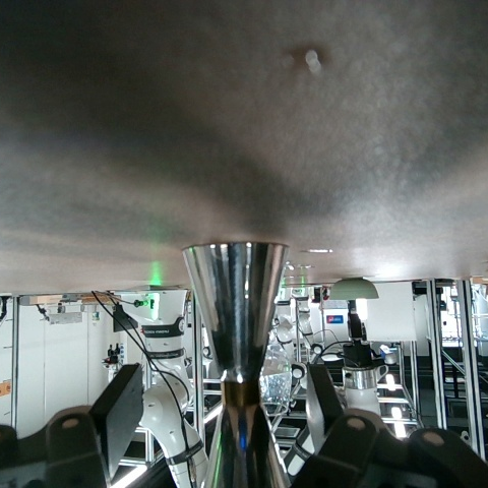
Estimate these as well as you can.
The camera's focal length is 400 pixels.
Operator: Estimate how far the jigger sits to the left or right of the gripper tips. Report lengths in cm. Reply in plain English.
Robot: I'd say 0.6 cm right.
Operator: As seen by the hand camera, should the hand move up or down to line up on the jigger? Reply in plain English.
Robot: Direction: up.
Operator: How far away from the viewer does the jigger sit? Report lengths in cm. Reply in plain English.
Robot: 13.9 cm or so.
